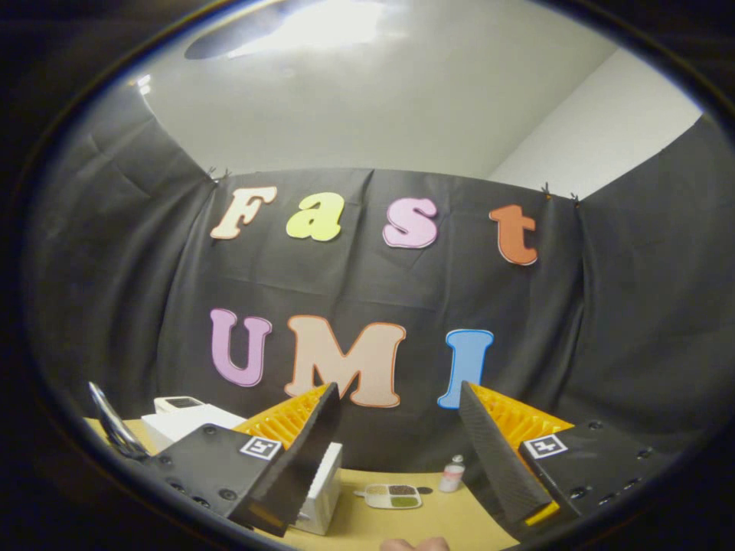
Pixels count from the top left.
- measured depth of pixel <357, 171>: 38.5 inches
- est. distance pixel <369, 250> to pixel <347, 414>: 25.3 inches
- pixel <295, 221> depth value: 35.2 inches
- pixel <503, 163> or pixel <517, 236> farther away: pixel <503, 163>
